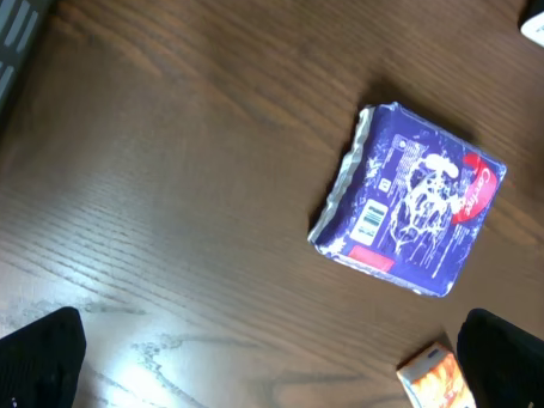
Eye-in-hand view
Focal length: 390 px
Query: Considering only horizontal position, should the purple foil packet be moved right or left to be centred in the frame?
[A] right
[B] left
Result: B
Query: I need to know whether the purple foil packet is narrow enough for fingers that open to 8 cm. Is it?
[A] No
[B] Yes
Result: A
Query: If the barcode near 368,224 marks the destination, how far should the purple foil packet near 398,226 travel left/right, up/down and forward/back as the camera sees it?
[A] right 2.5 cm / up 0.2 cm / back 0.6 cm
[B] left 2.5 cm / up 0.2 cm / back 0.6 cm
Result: B
